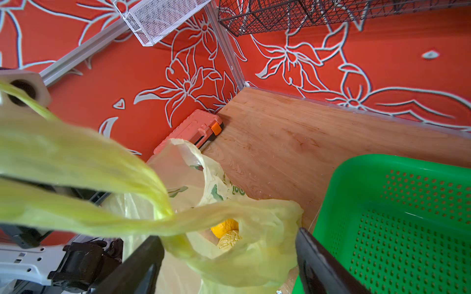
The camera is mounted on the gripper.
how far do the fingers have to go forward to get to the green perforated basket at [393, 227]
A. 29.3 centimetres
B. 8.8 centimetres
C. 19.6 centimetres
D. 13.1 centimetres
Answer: D. 13.1 centimetres
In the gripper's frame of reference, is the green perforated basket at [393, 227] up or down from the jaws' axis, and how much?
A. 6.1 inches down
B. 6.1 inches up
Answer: A. 6.1 inches down
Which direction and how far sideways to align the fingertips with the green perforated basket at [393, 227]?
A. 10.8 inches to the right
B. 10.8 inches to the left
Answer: A. 10.8 inches to the right
